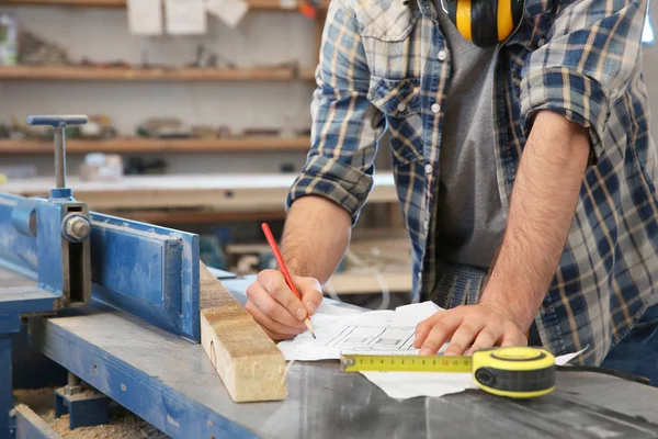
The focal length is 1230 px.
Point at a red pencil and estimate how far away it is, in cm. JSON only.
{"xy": [284, 270], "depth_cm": 127.9}
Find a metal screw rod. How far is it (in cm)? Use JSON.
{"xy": [59, 157], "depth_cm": 135.2}
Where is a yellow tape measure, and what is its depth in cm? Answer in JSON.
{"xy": [481, 367], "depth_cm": 104.1}
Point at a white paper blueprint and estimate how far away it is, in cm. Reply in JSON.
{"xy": [381, 341], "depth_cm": 119.9}
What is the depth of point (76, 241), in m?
1.284
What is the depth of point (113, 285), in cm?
128.5
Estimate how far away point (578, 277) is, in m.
1.438
